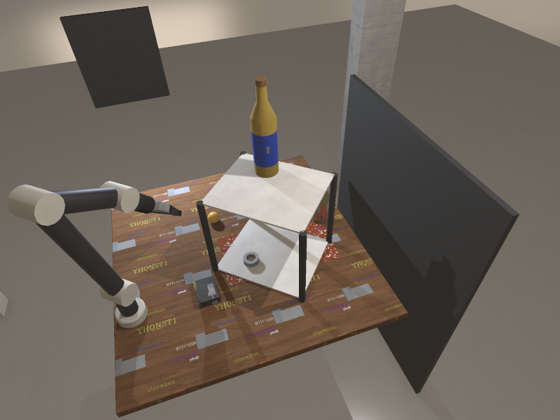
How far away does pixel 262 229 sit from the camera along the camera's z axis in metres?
1.43

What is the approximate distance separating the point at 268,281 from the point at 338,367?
0.87m

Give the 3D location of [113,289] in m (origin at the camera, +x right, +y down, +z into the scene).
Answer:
(-0.455, 0.218, 1.038)

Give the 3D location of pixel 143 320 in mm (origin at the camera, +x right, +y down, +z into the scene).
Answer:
(-419, 340, 1167)

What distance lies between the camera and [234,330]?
1137mm

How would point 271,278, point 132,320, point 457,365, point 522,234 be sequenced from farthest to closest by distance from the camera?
point 522,234 → point 457,365 → point 271,278 → point 132,320

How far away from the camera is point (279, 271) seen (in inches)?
50.50

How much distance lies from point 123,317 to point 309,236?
26.56 inches

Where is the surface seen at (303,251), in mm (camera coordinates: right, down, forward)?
(64, 113, 1031)

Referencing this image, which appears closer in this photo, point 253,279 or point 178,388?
point 178,388

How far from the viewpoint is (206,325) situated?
1152 millimetres

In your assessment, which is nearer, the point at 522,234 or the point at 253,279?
the point at 253,279

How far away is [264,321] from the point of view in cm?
115.6

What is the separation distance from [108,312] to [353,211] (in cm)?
146.2

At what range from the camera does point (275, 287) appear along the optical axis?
1.24 meters

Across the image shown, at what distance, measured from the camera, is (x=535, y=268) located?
2.25 meters

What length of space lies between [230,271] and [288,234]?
26.3 cm

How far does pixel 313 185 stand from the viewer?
1.14m

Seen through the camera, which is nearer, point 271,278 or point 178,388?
point 178,388

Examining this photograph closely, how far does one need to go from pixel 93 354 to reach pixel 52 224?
1446mm

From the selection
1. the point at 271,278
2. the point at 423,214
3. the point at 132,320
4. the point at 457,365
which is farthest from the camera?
the point at 457,365

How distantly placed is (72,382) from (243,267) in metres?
1.22

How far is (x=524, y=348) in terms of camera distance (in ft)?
6.22
